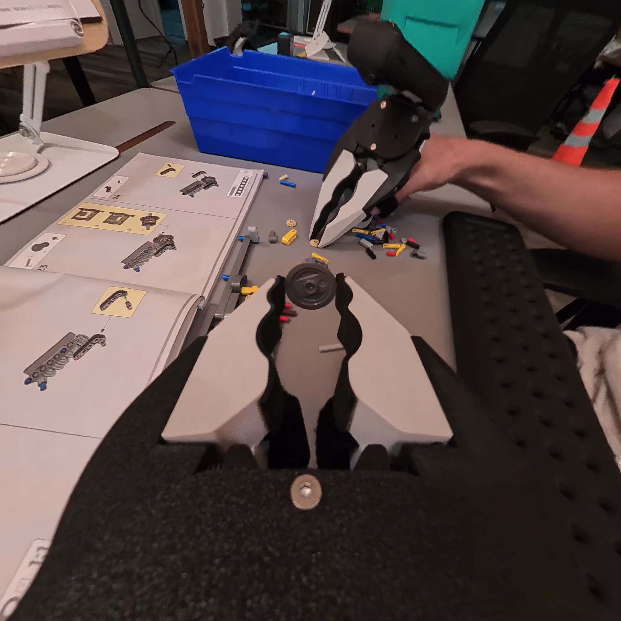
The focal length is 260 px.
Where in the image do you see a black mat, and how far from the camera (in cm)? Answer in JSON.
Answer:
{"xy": [520, 336], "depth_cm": 23.2}

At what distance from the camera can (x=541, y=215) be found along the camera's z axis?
0.303 metres

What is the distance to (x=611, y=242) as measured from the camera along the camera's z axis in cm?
29.3

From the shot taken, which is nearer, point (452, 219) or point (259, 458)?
point (259, 458)

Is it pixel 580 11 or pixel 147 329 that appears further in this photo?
pixel 580 11

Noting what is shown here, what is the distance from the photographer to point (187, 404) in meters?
0.070

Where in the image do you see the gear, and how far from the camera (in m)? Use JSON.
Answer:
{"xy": [313, 242], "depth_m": 0.315}

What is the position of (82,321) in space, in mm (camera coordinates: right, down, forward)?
(-180, 8, 206)

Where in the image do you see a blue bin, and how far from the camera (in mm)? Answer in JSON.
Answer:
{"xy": [268, 114], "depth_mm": 367}

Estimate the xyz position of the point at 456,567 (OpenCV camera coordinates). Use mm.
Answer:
(23, 40, 41)

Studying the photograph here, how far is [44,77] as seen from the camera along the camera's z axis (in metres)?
0.311

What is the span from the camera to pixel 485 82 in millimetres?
987

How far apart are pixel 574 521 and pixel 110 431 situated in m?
0.238

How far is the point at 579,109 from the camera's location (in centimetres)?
324.3

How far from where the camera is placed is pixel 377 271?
29.6cm

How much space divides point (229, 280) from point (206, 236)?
0.079m

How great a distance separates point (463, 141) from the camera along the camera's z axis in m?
0.286

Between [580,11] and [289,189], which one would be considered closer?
[289,189]

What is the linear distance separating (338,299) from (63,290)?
244 mm
